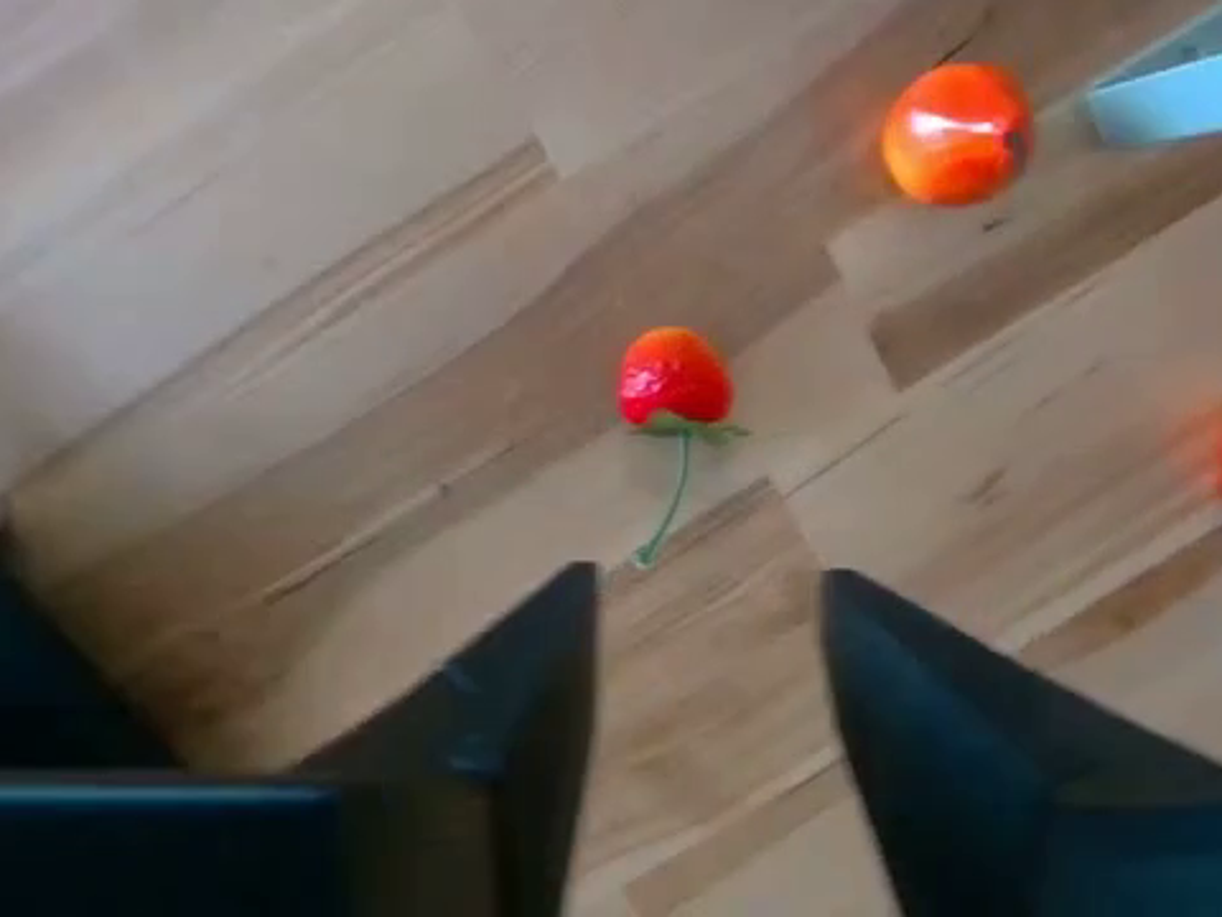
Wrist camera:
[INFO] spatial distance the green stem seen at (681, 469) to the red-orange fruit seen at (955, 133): 10 centimeters.
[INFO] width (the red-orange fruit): 3 centimeters.
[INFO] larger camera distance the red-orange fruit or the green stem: The green stem.
